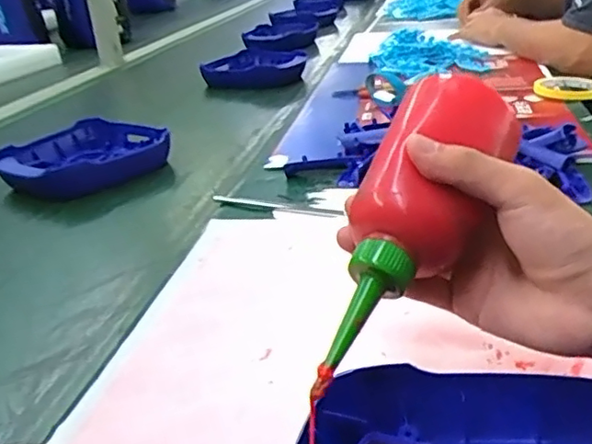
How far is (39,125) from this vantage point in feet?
3.720

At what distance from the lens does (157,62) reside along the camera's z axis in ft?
5.005

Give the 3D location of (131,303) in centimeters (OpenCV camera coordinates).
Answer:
(-13.2, 6.6, 48.9)

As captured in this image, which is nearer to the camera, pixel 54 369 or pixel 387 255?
pixel 387 255

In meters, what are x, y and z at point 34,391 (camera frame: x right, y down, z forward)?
(-0.172, 0.111, 0.403)

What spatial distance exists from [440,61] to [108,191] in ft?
2.141

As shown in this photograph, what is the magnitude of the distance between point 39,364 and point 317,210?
10.86 inches

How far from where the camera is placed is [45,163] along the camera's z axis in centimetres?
77.0

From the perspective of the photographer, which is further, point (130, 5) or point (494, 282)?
point (130, 5)

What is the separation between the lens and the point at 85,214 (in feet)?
2.188

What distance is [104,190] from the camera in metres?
0.710

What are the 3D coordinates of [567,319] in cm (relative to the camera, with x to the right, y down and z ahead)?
(12.2, 4.4, 26.3)

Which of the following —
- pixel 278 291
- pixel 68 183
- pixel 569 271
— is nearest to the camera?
pixel 569 271

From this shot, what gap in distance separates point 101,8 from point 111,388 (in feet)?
3.891

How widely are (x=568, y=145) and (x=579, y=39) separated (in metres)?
0.436

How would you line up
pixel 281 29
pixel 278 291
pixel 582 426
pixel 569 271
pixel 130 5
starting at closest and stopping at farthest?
pixel 569 271, pixel 582 426, pixel 278 291, pixel 281 29, pixel 130 5

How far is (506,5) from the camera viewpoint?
4.410 feet

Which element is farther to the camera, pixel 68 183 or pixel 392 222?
pixel 68 183

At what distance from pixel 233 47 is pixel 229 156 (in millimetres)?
1256

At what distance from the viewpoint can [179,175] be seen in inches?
28.54

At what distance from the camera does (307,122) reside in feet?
2.761

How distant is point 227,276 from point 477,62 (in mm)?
777

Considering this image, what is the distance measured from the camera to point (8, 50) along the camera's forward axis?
1.472 meters
